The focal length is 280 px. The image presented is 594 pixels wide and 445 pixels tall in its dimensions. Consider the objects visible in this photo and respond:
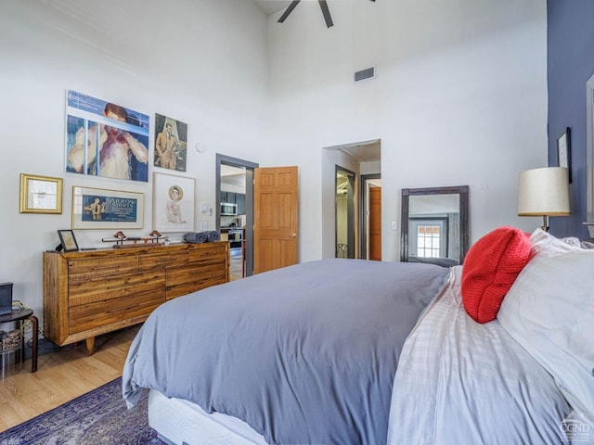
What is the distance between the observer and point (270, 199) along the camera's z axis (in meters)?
4.70

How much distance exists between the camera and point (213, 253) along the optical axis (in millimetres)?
3551

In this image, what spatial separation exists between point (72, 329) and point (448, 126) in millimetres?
4466

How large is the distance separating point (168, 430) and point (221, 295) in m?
0.69

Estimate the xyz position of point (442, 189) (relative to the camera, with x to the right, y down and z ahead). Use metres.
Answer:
(1.84, -0.42, 3.56)

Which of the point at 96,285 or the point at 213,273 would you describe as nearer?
the point at 96,285

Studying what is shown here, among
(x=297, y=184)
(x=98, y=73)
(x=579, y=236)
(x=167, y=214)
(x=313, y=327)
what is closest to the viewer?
(x=313, y=327)

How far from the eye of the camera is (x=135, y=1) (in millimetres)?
3172

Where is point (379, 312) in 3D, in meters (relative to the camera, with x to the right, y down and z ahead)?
(0.32, 0.35, 1.10)

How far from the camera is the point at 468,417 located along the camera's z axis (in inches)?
26.7

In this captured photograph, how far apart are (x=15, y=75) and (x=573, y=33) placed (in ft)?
14.9

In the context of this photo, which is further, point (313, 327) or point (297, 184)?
point (297, 184)

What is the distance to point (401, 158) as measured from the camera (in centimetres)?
386

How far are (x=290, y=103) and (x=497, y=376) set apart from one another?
4900 mm

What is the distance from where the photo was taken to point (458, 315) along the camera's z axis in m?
1.02

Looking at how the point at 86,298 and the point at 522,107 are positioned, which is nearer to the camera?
the point at 86,298

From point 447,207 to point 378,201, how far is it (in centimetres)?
323

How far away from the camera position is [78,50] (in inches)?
106

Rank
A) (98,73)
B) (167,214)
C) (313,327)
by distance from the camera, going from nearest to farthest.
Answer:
(313,327) < (98,73) < (167,214)

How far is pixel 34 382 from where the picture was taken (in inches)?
79.0

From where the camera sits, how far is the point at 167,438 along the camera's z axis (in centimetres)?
138

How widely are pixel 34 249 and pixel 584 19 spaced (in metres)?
4.63

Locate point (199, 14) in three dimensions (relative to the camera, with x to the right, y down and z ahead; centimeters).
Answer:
(-136, -290, 392)
